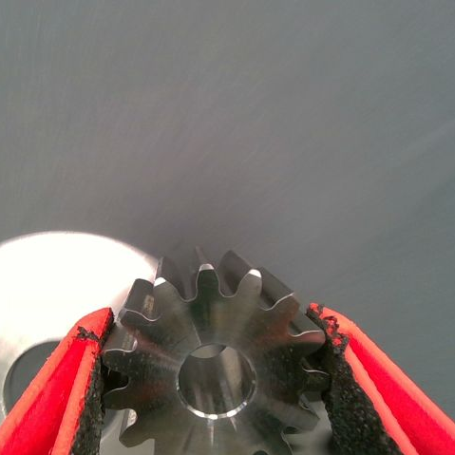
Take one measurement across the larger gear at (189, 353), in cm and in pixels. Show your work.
Real size ~ 4.4 cm
Endpoints: (104, 353), (312, 353)
Size in the image = 312 - 104 = 208 px
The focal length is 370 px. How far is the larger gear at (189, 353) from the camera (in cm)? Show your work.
Distance = focal length * real size / size in the image = 370 * 4.4 / 208 = 7.8 cm
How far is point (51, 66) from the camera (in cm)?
15.4
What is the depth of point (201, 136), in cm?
16.2
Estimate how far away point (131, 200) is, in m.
0.160
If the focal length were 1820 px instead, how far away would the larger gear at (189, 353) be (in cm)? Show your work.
Distance = focal length * real size / size in the image = 1820 * 4.4 / 208 = 38.5 cm
